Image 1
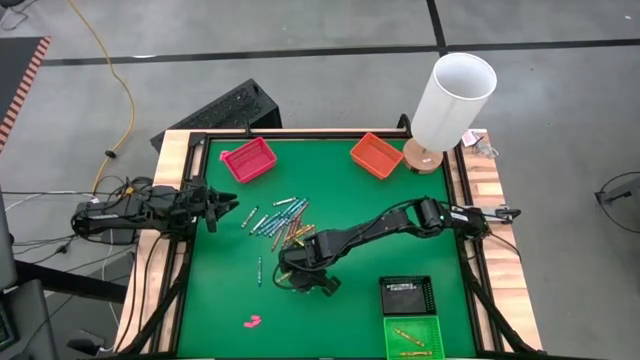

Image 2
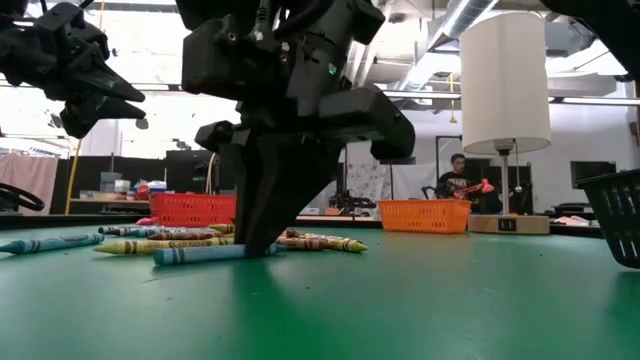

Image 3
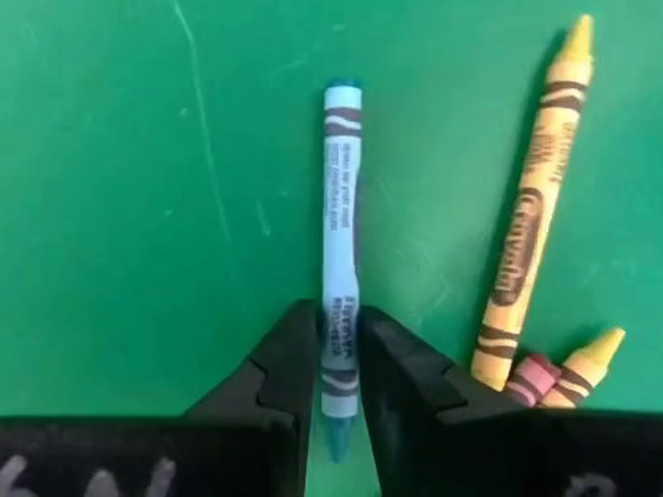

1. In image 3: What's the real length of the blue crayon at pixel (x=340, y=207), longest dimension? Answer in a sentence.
Tip to tip, the blue crayon at pixel (x=340, y=207) measures about 9.1 cm.
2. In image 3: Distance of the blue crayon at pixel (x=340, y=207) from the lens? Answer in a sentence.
The blue crayon at pixel (x=340, y=207) is at a depth of 10.3 cm.
